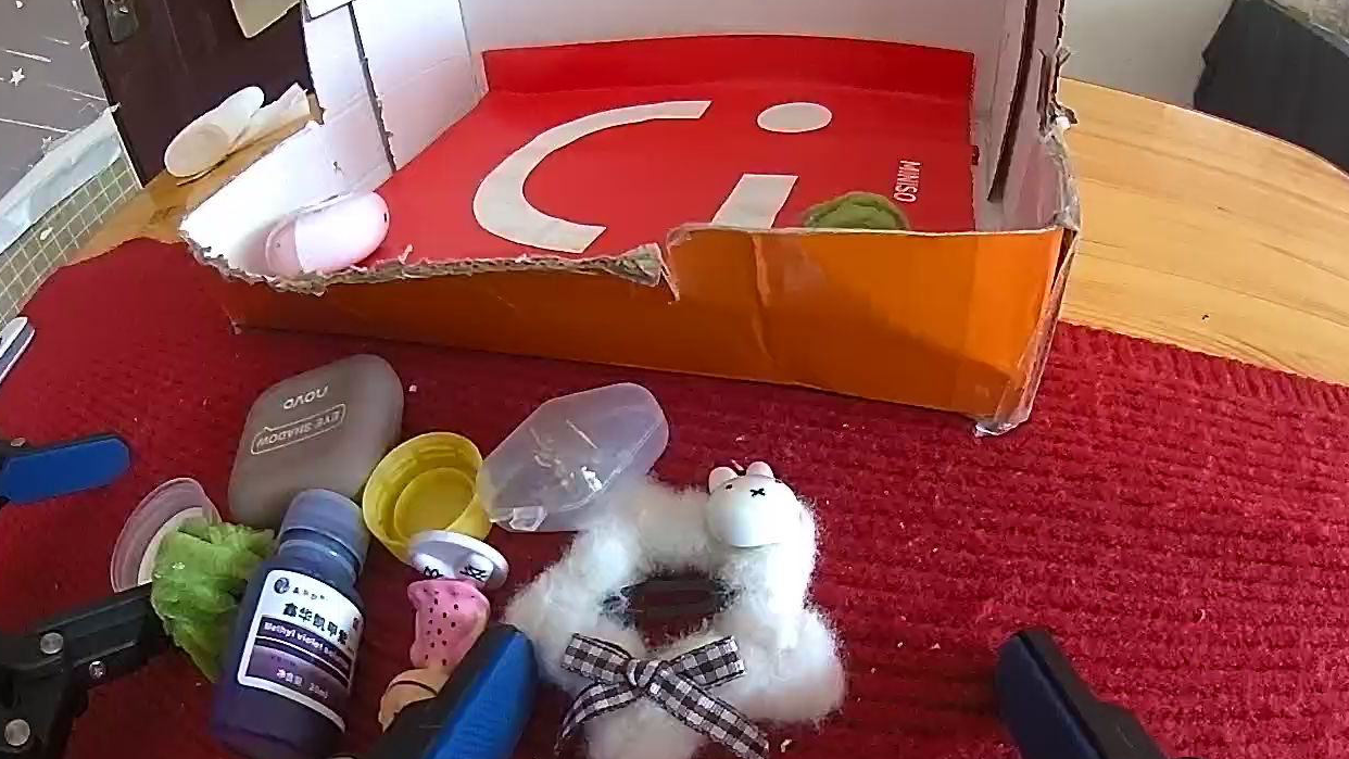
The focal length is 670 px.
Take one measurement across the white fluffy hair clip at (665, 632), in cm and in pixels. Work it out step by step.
True span ≈ 4.8 cm
Edges: (539, 662), (807, 600)
Span in pixels = √((807 − 539)² + (662 − 600)²) = 275 px
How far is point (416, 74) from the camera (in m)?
0.259
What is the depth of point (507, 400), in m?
0.163
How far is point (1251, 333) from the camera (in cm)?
18.2
